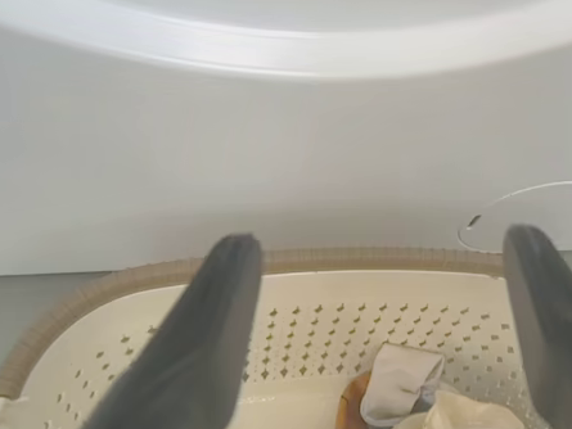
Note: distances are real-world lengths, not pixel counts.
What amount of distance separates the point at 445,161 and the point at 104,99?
17.3 centimetres

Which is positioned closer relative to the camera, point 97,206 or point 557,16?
point 557,16

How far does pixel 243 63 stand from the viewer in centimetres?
26.0

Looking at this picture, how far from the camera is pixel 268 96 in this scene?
10.81 inches

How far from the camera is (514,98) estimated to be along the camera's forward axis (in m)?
0.287

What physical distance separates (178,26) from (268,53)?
0.037m

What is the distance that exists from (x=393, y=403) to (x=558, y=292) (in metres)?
0.336

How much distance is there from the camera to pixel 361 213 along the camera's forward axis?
381 millimetres

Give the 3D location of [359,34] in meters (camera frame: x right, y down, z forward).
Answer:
(0.031, -0.077, 0.262)

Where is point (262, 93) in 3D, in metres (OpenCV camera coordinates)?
(-0.010, -0.052, 0.273)

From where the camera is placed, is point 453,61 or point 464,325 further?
point 464,325

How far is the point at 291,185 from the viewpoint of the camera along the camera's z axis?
343 millimetres

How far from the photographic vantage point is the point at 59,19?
239 mm

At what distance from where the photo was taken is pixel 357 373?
1.325ft

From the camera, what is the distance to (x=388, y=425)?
378 mm

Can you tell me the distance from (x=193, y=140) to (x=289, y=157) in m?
0.049

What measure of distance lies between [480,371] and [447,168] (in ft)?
0.421

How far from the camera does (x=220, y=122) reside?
0.290 metres

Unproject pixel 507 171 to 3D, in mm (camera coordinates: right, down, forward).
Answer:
(127, -24, 350)

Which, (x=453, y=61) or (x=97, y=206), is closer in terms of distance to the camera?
(x=453, y=61)

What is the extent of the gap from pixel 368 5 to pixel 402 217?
0.168 m
